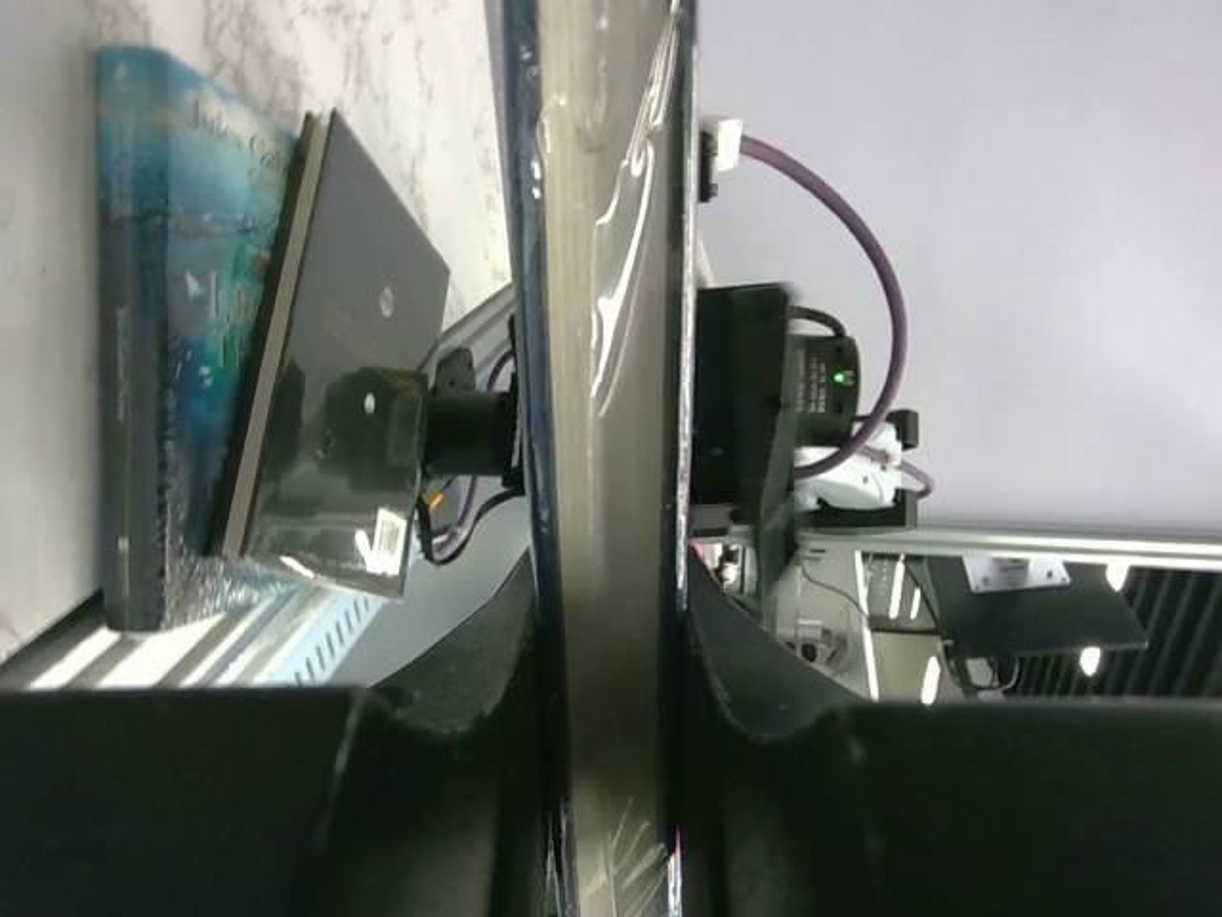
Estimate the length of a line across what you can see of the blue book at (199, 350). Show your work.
Physical span ≈ 21.3 cm
Opposite edges: (195, 74), (203, 616)
Span in the image = √((203 − 195)² + (616 − 74)²) = 542 px
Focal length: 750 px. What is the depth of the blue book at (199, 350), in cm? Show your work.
Distance = focal length × physical span / span in the image = 750 × 21.3 / 542 = 29.5 cm
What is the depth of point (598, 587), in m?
0.090
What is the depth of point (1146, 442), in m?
0.760
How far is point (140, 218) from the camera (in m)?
0.271
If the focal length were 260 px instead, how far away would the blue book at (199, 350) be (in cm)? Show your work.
Distance = focal length × physical span / span in the image = 260 × 21.3 / 542 = 10.2 cm
